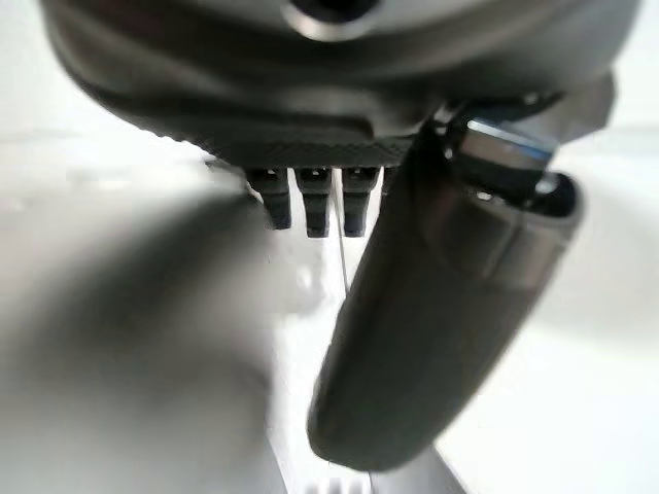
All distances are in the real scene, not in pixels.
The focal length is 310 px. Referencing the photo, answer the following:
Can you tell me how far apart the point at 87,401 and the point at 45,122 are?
5.37 inches

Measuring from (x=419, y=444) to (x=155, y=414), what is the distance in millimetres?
63

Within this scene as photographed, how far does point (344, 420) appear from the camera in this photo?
75 millimetres

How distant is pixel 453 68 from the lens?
4.4cm

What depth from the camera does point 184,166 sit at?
13.2 cm

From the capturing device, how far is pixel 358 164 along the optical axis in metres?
0.079

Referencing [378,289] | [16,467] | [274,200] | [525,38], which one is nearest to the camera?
[525,38]

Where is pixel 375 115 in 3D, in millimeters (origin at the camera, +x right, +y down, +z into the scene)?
(6, -25, 55)

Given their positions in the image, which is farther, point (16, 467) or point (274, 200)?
point (274, 200)

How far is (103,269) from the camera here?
0.349 feet

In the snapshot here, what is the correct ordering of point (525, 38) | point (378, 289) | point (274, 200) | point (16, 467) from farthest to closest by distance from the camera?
point (274, 200)
point (16, 467)
point (378, 289)
point (525, 38)

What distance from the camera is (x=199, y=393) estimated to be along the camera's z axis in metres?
0.084

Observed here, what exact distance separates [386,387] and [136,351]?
6.4 centimetres

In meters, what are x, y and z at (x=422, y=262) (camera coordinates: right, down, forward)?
(0.014, 0.001, 0.053)

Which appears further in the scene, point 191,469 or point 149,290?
point 149,290

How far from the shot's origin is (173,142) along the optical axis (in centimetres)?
13.5

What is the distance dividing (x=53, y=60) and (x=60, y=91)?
14mm

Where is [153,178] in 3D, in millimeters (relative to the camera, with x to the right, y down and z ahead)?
(-75, -32, 124)

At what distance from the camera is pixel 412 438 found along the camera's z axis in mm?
74

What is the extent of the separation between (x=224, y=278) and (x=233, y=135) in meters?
0.077

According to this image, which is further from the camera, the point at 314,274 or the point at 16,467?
the point at 314,274

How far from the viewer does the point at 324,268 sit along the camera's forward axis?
0.153 m

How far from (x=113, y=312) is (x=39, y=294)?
3.5cm
